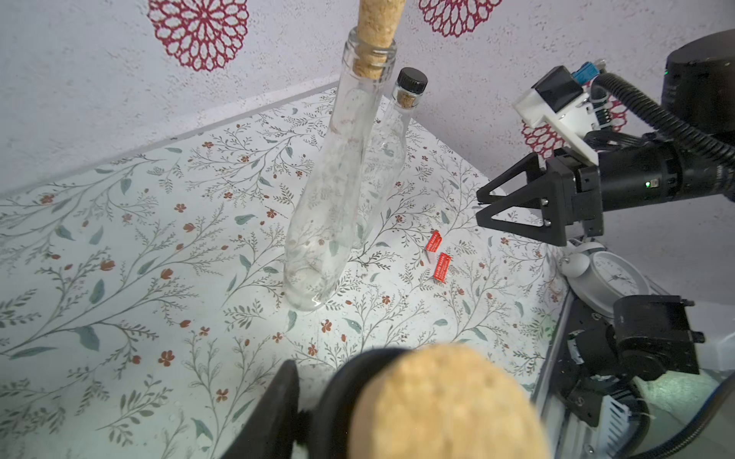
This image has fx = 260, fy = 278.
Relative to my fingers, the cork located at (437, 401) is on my right.
